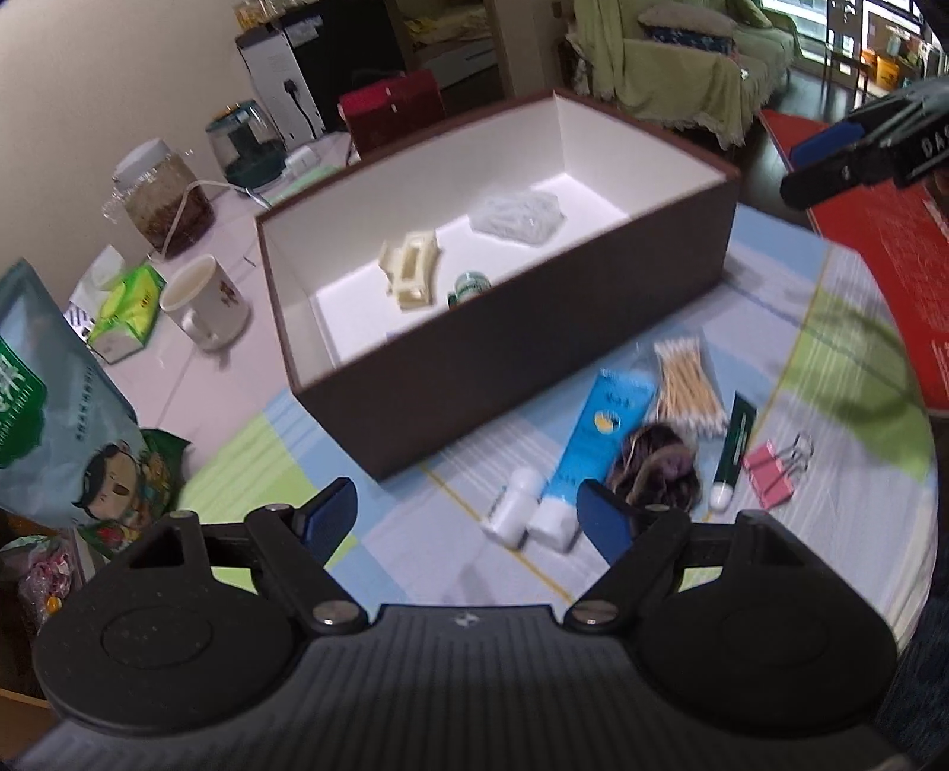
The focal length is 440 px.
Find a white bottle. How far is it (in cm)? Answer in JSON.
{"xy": [513, 505], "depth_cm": 25.7}
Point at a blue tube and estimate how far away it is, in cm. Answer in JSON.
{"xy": [594, 439], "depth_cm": 27.8}
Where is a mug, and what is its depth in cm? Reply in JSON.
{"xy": [205, 300], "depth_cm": 40.2}
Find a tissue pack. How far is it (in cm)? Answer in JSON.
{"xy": [128, 309], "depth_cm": 49.7}
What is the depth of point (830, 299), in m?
0.310
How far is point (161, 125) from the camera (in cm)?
81.3
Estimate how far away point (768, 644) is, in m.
0.044
